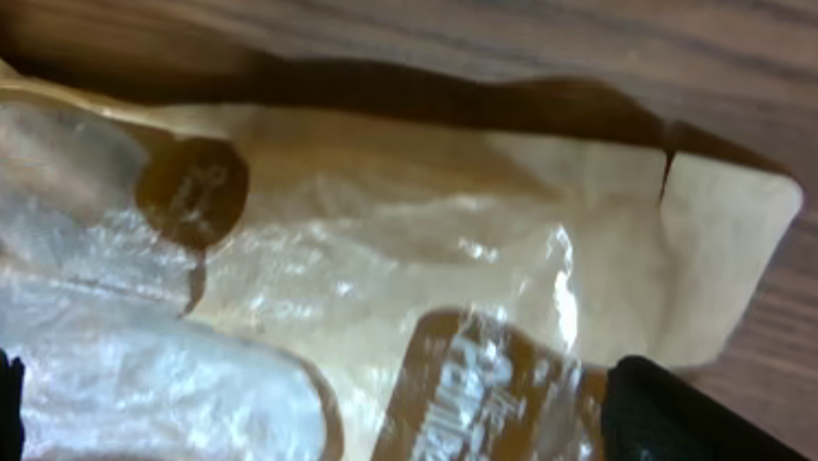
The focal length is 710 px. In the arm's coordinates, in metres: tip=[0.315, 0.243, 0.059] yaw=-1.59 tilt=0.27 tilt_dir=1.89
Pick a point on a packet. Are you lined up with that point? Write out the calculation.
Packet: at (314, 297)
Where the gripper would land: (401, 170)
Error right in the image ≈ -0.016 m
Error up in the image ≈ -0.033 m
Image right, in the arm's axes = (cos(yaw), sin(yaw)) = (cos(-1.59), sin(-1.59)) = (-0.019, -1.000)
Image up, in the arm's axes = (-sin(yaw), cos(yaw)) = (1.000, -0.019)
Move = error right × image right + error up × image up = -0.016 × (-0.019, -1.000) + (-0.033) × (1.000, -0.019) = (-0.033, 0.017) m
New position = tip + move = (0.315, 0.243) + (-0.033, 0.017) = (0.282, 0.260) m
Distance to move = √((-0.033)² + 0.017²) = 0.037 m
Lined up (within 0.02 m)? 0.037 ≥ 0.02, so no
